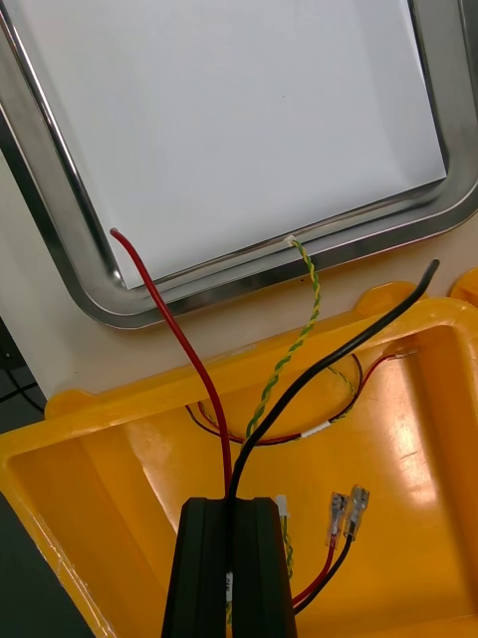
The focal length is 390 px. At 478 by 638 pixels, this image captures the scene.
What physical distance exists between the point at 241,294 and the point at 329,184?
8.6cm

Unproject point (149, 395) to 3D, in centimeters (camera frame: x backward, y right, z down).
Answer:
(-22.2, -4.5, 4.3)

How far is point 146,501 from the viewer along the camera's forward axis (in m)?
0.330

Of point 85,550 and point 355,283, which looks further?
point 85,550

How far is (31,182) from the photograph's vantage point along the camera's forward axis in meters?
0.228

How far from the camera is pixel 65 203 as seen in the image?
0.241 meters

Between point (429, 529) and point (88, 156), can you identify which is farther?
point (429, 529)

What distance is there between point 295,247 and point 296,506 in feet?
0.698

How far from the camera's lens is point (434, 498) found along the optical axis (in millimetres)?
308

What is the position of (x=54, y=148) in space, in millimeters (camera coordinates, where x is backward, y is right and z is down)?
(-241, -109, -105)

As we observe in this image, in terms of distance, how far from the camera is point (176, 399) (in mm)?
221

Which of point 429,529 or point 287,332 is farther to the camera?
point 429,529

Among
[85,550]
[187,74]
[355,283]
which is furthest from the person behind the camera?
[85,550]

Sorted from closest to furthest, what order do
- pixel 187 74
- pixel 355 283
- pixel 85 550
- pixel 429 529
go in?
pixel 187 74
pixel 355 283
pixel 85 550
pixel 429 529

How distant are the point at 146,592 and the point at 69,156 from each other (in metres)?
0.353

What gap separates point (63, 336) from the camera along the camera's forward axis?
293mm

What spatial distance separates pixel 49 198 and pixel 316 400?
0.222 meters

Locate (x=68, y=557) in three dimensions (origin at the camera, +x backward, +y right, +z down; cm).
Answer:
(-26.8, -11.2, 16.5)

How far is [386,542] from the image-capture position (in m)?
0.324

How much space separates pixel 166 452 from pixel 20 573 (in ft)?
4.493

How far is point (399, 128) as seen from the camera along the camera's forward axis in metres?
0.227

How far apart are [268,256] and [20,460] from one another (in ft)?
0.676

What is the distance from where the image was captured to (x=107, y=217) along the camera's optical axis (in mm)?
258
